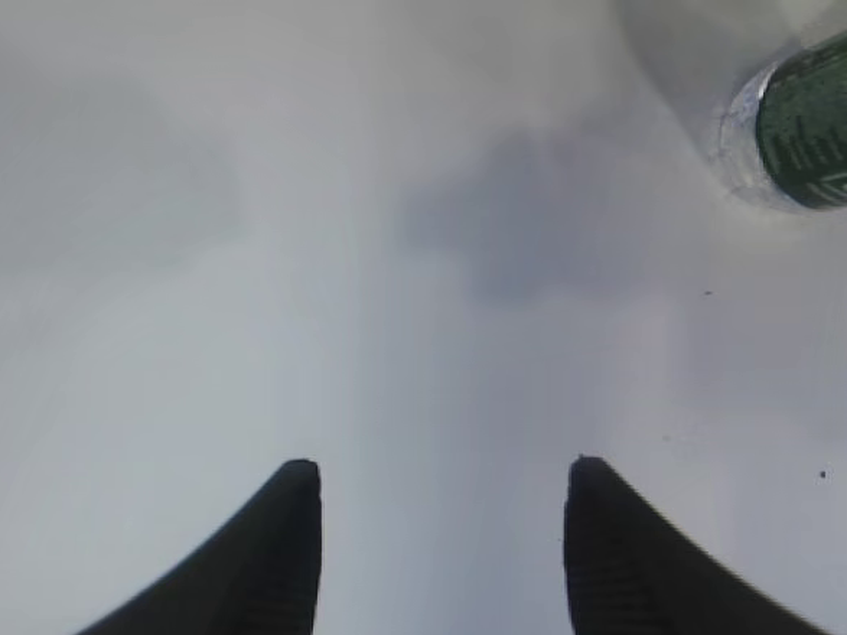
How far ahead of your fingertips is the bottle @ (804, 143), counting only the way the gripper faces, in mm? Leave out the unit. 143
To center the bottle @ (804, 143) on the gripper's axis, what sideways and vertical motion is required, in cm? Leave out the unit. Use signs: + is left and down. (-12.0, -4.3)
